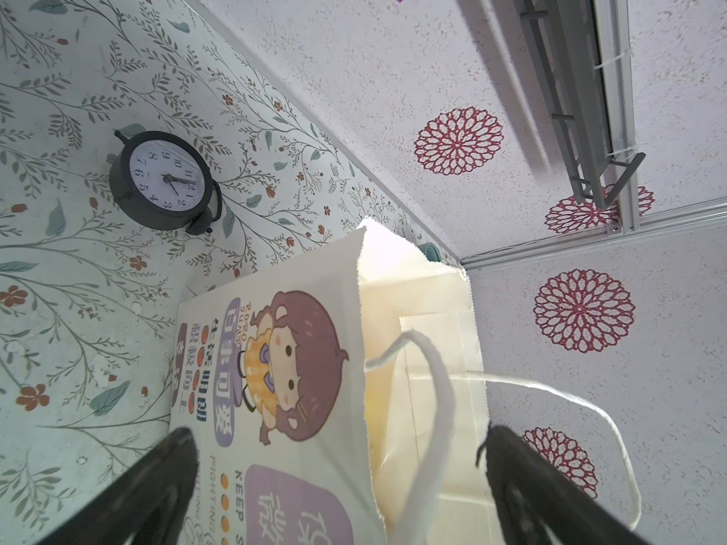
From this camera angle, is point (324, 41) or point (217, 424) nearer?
point (217, 424)

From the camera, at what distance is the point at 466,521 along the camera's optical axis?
0.683ft

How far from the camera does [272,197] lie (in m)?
0.443

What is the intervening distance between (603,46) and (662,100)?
190mm

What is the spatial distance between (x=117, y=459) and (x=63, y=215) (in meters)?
0.209

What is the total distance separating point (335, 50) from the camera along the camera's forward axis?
1.586ft

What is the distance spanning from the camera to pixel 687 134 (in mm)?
571

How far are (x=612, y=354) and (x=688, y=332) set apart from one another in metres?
0.136

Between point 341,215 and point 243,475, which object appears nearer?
point 243,475

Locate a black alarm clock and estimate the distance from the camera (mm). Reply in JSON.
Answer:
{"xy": [161, 182], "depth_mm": 297}

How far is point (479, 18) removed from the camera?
1.429ft

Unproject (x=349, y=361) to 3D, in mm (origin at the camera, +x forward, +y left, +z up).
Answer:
(138, 7, -38)

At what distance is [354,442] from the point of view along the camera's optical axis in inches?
5.23

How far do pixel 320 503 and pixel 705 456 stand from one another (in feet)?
2.795

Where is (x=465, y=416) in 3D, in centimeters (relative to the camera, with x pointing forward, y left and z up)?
(21.6, -7.0, -9.3)

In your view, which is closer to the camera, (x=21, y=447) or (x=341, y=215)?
(x=21, y=447)

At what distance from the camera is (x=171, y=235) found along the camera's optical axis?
324 mm

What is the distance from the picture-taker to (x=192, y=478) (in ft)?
0.294

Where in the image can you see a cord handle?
(445, 409)
